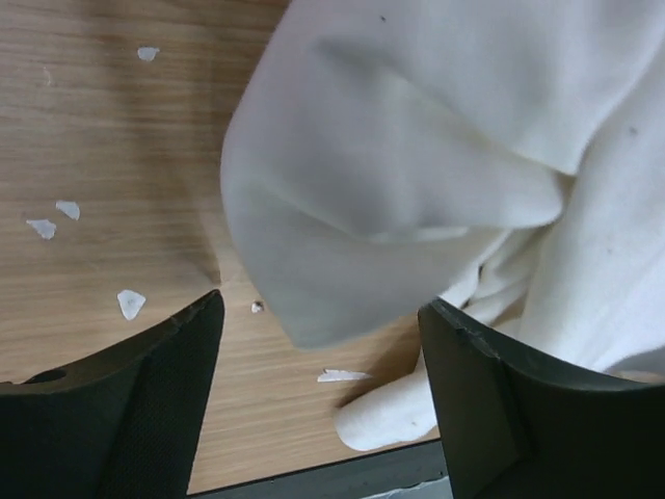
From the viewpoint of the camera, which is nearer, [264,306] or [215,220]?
[215,220]

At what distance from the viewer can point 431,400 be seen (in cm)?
22.1

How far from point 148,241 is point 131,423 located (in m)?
0.07

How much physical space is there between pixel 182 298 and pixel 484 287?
126 millimetres

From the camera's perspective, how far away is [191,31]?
0.09m

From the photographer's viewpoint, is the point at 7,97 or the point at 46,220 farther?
the point at 46,220

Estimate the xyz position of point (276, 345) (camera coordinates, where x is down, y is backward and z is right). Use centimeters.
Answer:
(4.3, -18.7, -2.6)

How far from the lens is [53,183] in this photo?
0.11m

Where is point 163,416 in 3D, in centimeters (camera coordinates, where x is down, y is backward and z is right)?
(3.8, -9.3, -3.9)

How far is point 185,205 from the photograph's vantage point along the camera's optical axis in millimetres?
123

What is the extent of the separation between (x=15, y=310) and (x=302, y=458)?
0.755 ft

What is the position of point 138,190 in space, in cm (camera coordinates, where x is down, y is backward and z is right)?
(-1.7, -11.6, -5.6)

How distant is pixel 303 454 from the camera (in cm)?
29.5

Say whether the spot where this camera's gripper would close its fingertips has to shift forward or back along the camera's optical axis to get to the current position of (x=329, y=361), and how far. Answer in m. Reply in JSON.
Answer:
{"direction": "forward", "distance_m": 0.060}

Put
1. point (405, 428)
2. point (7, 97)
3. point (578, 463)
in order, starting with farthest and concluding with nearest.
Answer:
point (405, 428)
point (7, 97)
point (578, 463)

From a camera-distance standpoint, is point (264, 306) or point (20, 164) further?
point (264, 306)

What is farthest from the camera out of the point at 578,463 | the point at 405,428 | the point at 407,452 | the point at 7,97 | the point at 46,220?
the point at 407,452

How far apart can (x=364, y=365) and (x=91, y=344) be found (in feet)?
0.43

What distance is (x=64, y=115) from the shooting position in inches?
3.81

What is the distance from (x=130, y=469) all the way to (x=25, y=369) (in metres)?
0.11

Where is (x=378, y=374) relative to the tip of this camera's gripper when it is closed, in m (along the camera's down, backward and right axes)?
(0.053, -0.087, 0.030)

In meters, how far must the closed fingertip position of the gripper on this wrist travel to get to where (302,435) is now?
0.16

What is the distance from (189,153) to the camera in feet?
0.37

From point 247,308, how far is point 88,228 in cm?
6.5

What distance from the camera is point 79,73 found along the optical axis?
91mm

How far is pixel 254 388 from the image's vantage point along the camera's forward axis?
0.687ft

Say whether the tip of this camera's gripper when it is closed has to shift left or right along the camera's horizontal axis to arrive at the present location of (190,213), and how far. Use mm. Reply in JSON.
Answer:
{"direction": "left", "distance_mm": 41}
